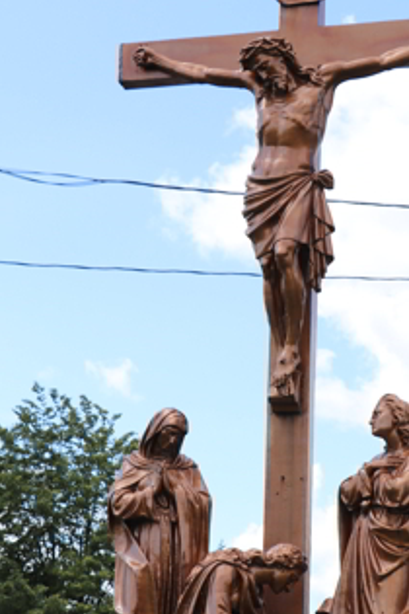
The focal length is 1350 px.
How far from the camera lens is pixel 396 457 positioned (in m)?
6.34

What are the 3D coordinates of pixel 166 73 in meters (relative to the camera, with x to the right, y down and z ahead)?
(-0.20, -1.27, 7.49)

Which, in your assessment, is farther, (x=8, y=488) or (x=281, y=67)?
(x=8, y=488)

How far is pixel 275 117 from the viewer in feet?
22.7

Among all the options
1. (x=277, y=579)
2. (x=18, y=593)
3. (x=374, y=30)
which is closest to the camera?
(x=277, y=579)

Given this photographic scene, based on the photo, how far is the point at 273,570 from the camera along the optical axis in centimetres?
610

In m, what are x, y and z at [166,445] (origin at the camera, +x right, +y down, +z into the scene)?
(-0.19, 0.68, 6.61)

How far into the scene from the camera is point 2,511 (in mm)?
24435

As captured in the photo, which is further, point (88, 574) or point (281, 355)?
point (88, 574)

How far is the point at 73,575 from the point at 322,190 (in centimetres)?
1749

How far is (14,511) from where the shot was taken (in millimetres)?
24441

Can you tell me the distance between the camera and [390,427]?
6447mm

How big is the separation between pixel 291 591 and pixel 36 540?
60.8ft

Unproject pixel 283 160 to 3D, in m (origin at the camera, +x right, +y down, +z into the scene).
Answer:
(0.40, -0.73, 6.84)

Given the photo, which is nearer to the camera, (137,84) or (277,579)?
(277,579)

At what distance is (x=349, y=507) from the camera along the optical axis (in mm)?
6344

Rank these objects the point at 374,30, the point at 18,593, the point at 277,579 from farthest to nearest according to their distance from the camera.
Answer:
1. the point at 18,593
2. the point at 374,30
3. the point at 277,579

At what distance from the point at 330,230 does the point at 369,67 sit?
0.93 m

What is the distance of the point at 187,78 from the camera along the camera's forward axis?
741 centimetres

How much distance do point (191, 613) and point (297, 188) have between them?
7.09 ft

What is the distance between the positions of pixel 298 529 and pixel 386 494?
1.71 ft

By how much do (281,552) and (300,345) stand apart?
1.14 m

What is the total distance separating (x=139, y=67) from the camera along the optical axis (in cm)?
758
